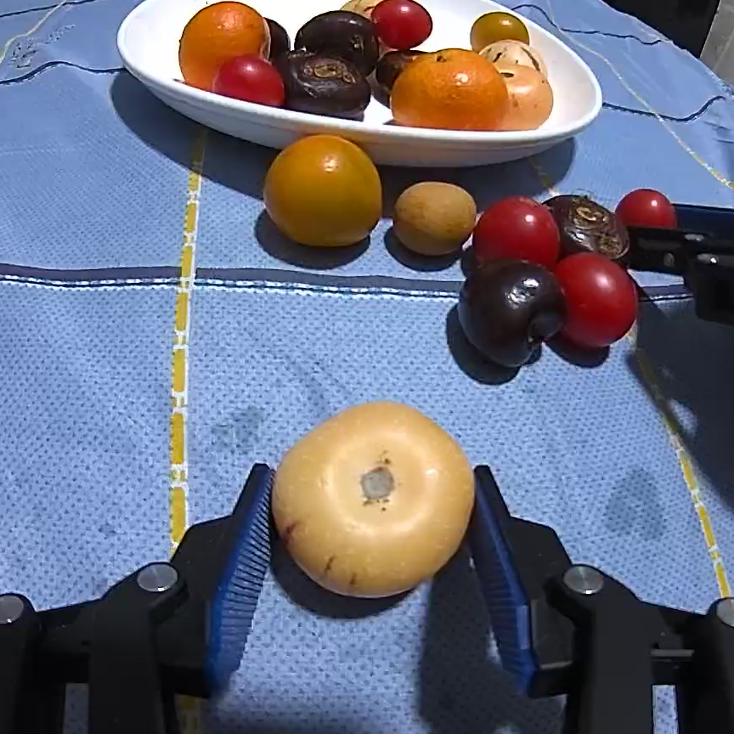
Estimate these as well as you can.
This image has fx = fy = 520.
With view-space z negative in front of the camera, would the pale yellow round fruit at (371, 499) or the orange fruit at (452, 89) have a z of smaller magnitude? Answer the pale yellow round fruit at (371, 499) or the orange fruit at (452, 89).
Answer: the pale yellow round fruit
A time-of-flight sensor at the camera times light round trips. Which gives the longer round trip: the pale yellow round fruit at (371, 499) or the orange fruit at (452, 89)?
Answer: the orange fruit
